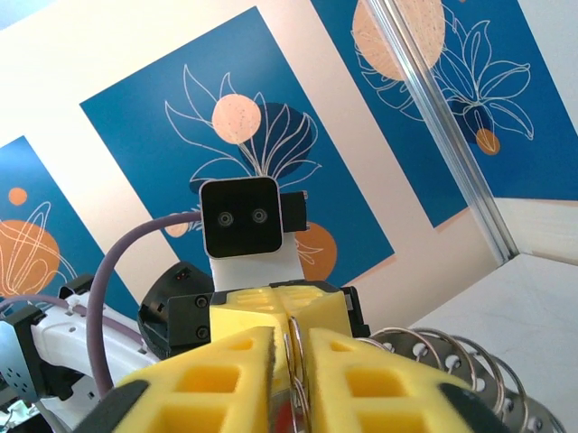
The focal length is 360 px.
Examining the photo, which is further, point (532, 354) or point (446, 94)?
point (446, 94)

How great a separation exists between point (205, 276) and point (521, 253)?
80.0cm

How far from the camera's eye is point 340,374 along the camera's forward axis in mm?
67

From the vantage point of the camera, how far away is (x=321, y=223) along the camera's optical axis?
78.2cm

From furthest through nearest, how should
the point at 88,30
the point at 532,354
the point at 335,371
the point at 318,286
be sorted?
the point at 88,30, the point at 532,354, the point at 318,286, the point at 335,371

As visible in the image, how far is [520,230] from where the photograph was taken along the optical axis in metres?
0.769

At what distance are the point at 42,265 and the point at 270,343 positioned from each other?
2.644 feet

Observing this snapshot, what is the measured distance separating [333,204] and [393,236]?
0.158 m

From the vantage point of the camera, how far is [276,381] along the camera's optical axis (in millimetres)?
98

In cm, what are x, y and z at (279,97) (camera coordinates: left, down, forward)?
(1.6, -25.2, 75.2)

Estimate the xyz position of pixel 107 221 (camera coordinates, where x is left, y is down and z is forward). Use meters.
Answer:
(0.368, 0.010, 0.725)

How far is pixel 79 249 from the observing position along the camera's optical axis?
0.722 metres

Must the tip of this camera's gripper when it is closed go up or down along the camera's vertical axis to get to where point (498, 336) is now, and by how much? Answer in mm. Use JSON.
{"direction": "down", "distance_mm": 169}

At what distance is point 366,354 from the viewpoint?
2.94 inches

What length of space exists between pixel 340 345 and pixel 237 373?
0.024 meters

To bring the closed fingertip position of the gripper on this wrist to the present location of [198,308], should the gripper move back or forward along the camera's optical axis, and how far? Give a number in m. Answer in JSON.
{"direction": "forward", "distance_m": 0.084}

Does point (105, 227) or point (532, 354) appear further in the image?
point (105, 227)

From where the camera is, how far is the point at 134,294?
2.435 feet

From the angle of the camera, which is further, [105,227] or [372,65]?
[372,65]

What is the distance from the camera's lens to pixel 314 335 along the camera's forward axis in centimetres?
8.5

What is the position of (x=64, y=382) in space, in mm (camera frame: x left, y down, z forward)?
(234, 174, 369)

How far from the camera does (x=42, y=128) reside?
69.6 centimetres

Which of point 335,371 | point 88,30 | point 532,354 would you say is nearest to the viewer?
point 335,371

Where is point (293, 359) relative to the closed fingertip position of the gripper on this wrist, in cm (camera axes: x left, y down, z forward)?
(0.0, 0.5, 0.2)

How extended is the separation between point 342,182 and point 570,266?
45.7 cm

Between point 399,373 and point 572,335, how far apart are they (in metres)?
0.619

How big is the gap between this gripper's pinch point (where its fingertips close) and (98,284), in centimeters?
13.1
